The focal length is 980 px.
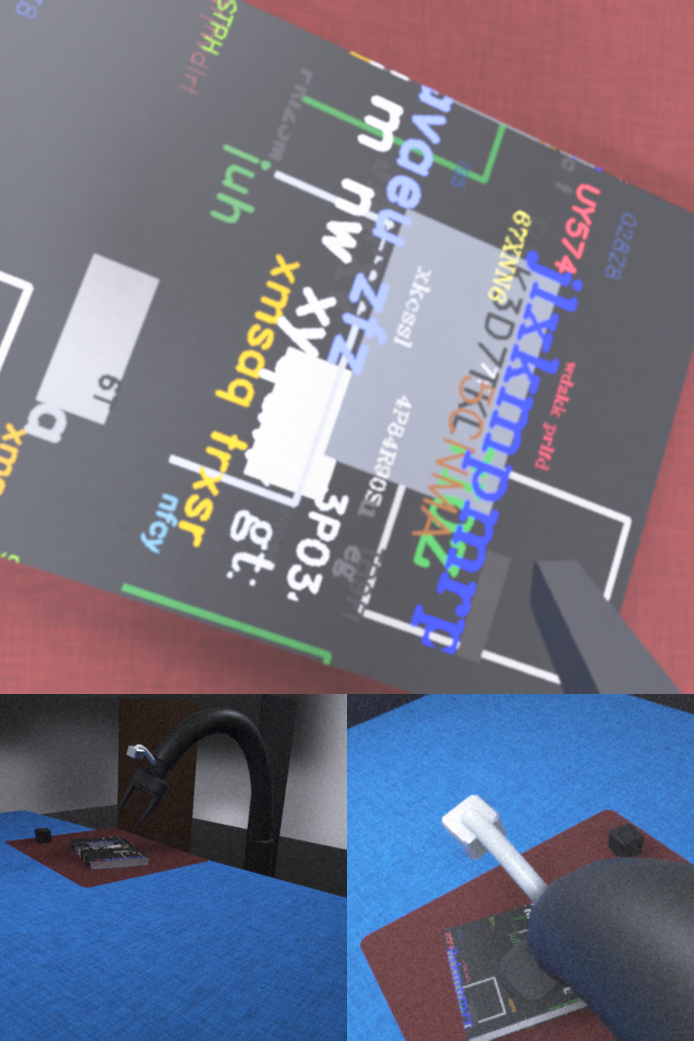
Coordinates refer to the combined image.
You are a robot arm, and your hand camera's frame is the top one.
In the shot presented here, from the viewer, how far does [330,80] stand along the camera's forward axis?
26.4 centimetres

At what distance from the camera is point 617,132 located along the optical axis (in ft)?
1.043

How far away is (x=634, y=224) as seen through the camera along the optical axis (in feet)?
0.951

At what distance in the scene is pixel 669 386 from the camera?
0.947 ft

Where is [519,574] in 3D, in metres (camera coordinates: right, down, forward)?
(0.046, 0.061, 0.269)

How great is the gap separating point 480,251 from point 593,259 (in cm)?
3.5

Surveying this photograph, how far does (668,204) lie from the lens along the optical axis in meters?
0.294

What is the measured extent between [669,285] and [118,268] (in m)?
0.159

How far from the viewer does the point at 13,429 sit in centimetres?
23.0

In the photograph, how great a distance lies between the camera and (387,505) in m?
0.259

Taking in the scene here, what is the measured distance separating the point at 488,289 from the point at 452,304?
0.012 meters

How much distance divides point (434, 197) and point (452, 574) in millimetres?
102

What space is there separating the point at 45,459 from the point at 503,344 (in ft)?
0.413

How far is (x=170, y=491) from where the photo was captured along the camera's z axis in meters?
0.241

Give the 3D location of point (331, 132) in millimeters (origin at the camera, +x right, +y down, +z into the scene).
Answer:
(-4, -58, 263)

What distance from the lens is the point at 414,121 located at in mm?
271

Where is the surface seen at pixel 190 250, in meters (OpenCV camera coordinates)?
(-0.040, -0.025, 0.248)
